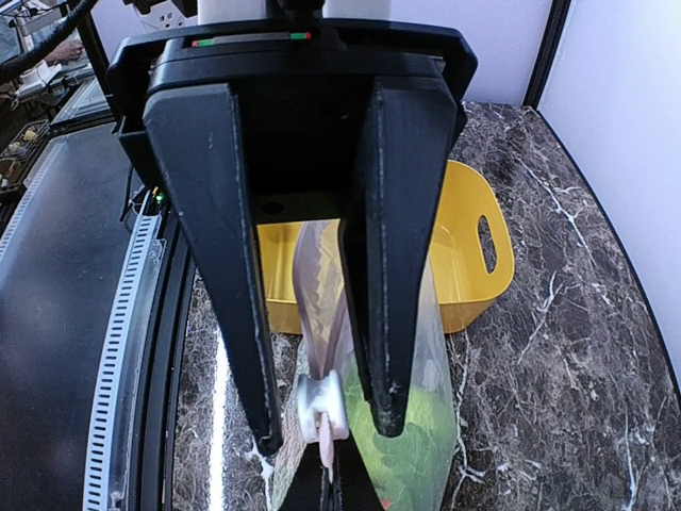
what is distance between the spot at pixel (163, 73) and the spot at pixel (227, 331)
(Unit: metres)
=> 0.057 m.
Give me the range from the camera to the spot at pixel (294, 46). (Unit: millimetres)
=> 74 mm.
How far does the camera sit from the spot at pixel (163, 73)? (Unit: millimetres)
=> 68 mm.
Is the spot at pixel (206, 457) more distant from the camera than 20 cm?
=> Yes.
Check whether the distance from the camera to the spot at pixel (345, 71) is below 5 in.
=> Yes.
